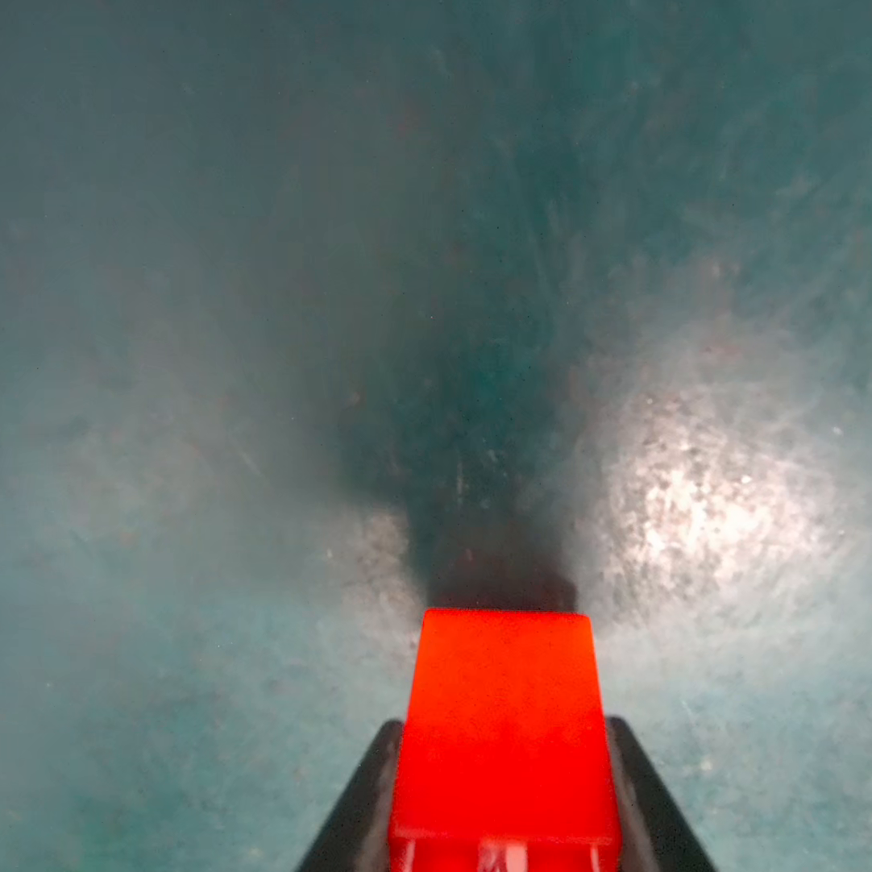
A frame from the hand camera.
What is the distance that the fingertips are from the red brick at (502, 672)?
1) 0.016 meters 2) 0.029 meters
1) 0.016 meters

